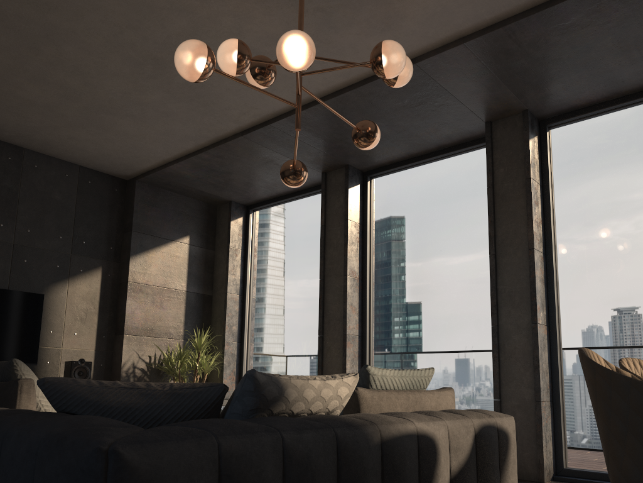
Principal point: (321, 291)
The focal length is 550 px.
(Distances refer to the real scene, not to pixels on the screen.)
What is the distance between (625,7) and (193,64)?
8.81 feet

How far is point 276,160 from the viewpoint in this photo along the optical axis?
19.1 ft

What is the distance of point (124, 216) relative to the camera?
654cm

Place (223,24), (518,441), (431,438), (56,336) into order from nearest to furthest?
1. (431,438)
2. (223,24)
3. (518,441)
4. (56,336)

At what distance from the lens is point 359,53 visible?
4008 millimetres

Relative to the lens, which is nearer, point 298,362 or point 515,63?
point 515,63

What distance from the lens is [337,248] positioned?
5870 mm

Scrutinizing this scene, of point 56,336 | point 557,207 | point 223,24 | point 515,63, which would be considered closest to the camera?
point 223,24

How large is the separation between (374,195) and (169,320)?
2841 millimetres

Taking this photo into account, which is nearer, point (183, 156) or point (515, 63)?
point (515, 63)

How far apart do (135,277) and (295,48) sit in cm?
440

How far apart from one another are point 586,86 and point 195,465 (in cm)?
435

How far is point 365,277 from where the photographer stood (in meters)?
5.86

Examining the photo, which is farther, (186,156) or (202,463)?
(186,156)

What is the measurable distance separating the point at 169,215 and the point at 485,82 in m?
4.07

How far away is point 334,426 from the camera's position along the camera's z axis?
1568mm

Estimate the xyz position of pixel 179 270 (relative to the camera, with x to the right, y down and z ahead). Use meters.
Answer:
(-1.74, -0.27, 6.83)

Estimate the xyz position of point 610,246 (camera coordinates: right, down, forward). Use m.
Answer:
(2.27, -0.36, 4.36)

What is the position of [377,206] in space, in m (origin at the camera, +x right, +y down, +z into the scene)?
(0.60, -0.92, 5.94)

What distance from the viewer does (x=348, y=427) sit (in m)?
1.61

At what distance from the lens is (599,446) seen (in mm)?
4213

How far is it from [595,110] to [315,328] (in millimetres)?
3459

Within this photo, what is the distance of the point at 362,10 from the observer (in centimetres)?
354
